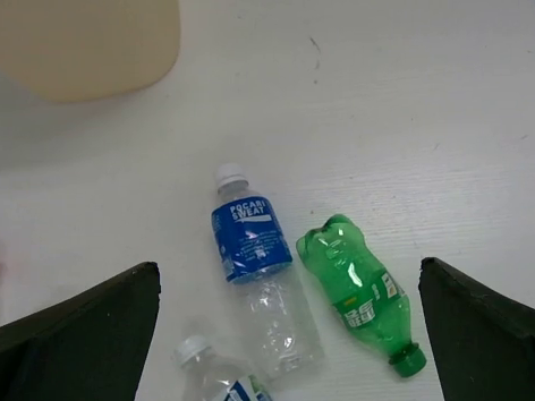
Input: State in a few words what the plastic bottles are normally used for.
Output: Holding drinks
Input: how wide would u say the green bottle at (357,288) is
Use inches. Leave out the unit.
Output: 2.3
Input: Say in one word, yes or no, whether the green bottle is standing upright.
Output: No
Input: How much length does the green bottle at (357,288) have? Use inches. Leave out the unit.
Output: 6.2
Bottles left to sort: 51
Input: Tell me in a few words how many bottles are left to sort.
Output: 51 bottles
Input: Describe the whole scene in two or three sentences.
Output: Several plastic bottles lie on a white surface, including a green one and a clear one with a blue label. Part of a smooth cream-coloured object shows in the top left corner. Two dark gripper fingers reach in from the lower left and right edges.
